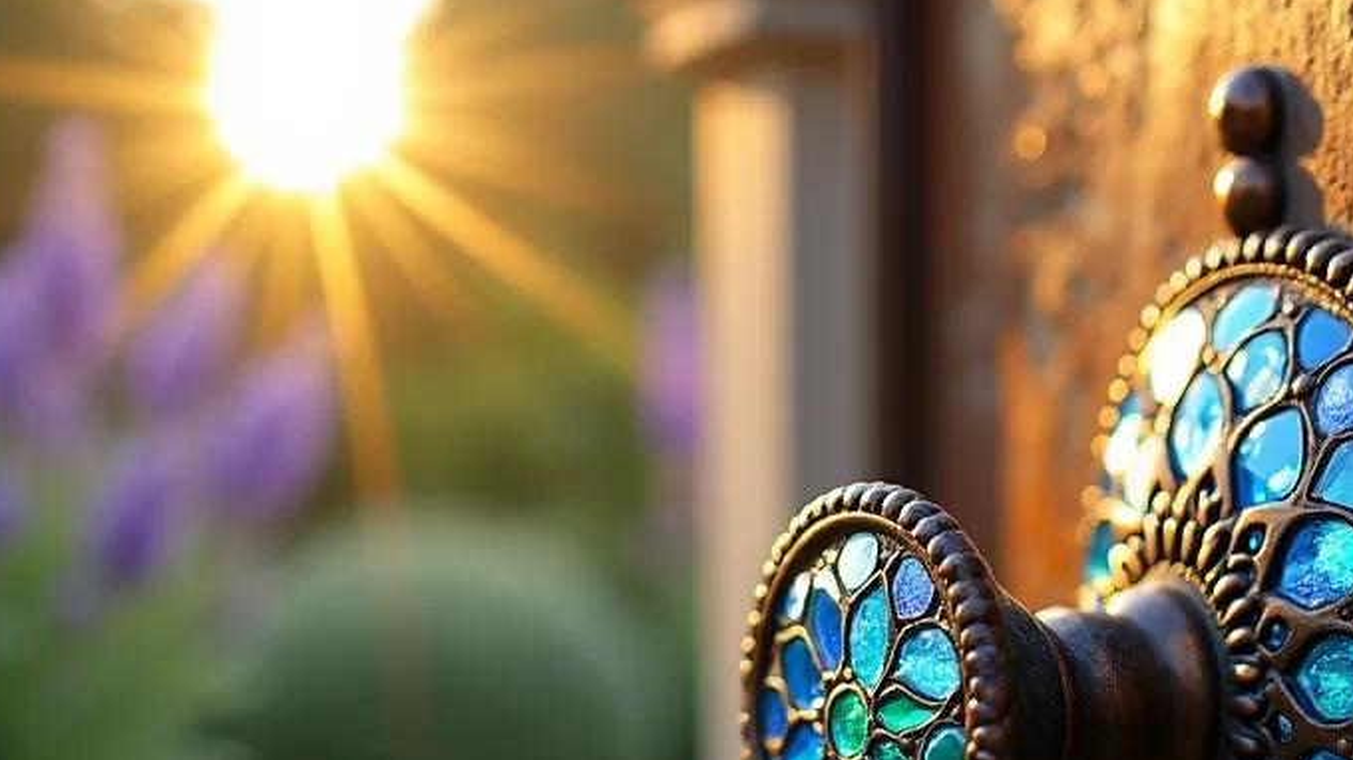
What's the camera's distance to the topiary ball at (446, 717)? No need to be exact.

275 cm.

